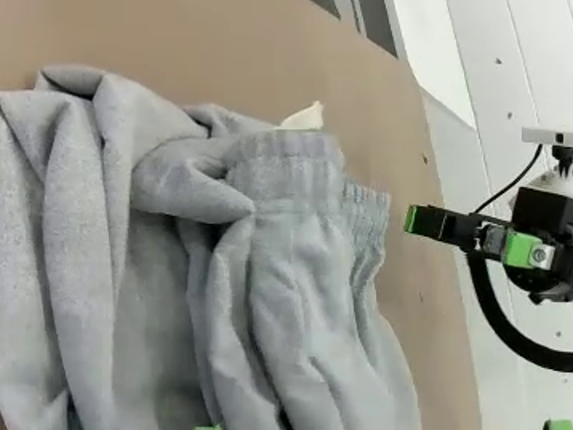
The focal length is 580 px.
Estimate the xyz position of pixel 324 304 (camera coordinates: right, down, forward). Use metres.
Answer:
(0.016, 0.037, 0.239)

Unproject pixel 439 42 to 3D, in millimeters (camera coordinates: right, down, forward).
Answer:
(303, -350, 1100)

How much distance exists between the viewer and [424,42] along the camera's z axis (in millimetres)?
973

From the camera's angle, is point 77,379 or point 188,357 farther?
point 188,357

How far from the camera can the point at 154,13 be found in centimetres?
30.5

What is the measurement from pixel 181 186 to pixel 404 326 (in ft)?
1.278

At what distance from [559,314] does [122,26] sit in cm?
161.1

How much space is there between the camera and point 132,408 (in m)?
0.207

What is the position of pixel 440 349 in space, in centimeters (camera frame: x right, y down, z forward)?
(18.2, 15.9, 65.5)

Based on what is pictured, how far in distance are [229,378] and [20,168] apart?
10.9 cm

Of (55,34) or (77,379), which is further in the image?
(55,34)

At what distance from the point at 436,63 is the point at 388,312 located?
0.636 metres

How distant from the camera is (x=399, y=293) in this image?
0.561 m

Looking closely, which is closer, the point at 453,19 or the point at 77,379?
the point at 77,379

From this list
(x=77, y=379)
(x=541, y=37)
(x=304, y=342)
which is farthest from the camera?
(x=541, y=37)

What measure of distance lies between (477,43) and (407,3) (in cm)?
80.1

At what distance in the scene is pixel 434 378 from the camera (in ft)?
2.025

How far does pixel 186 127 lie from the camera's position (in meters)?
0.273

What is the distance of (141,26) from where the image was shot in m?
0.293

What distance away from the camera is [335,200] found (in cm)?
25.3

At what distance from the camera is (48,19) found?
0.772 feet

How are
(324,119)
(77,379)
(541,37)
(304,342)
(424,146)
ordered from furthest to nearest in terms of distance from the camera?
(541,37) > (424,146) > (324,119) > (304,342) > (77,379)

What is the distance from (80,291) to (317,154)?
11.5cm
